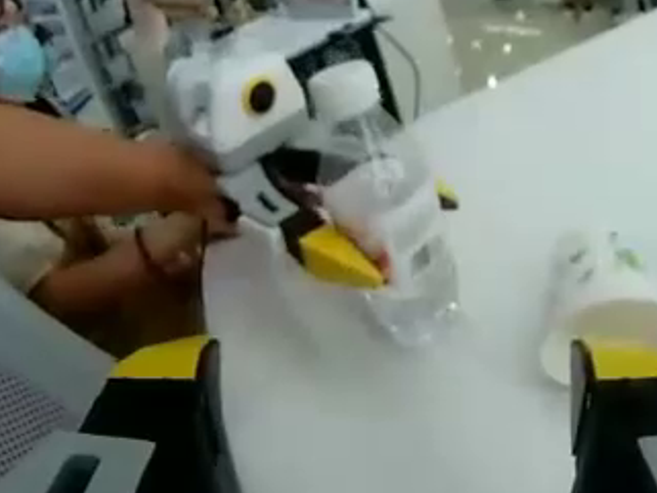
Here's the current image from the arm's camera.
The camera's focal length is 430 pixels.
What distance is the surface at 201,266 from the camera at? 44.9 cm
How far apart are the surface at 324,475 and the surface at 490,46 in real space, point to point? 350.7 cm
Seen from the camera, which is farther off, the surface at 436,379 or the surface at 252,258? the surface at 252,258
